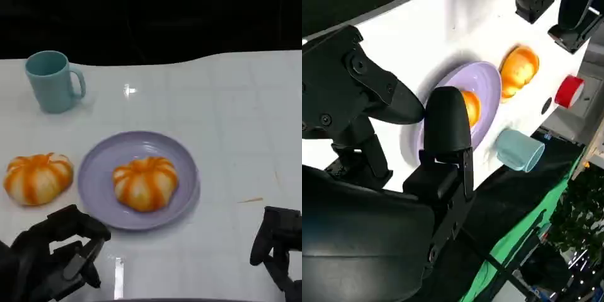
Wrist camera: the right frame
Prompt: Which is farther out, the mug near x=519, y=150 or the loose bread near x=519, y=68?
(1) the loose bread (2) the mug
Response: (2) the mug

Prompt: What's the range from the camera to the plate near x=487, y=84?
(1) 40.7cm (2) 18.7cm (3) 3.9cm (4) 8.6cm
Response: (1) 40.7cm

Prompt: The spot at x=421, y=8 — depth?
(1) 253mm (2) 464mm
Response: (1) 253mm

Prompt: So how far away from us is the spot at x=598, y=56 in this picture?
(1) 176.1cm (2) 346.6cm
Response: (1) 176.1cm

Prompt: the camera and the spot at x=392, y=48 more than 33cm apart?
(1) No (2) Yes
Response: (1) No

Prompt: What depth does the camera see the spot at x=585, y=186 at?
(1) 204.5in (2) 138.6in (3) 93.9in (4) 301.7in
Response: (2) 138.6in

